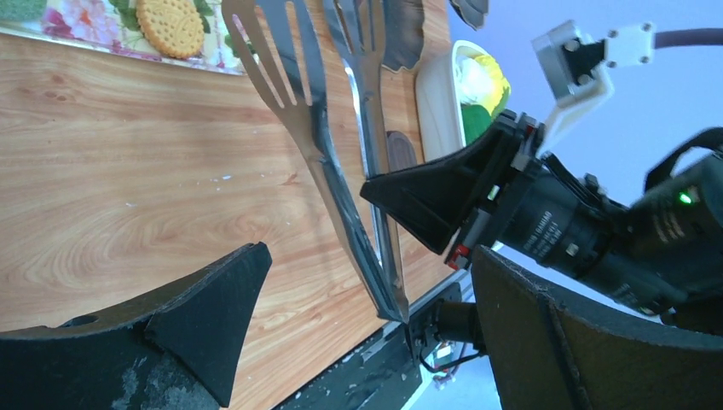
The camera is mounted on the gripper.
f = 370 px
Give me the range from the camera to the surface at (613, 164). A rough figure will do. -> 69 centimetres
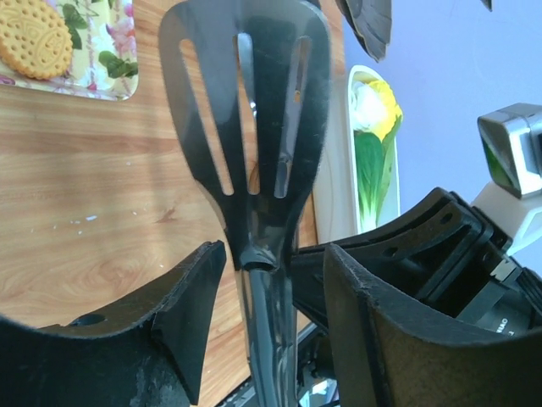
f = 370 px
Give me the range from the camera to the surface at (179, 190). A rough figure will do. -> 34 centimetres
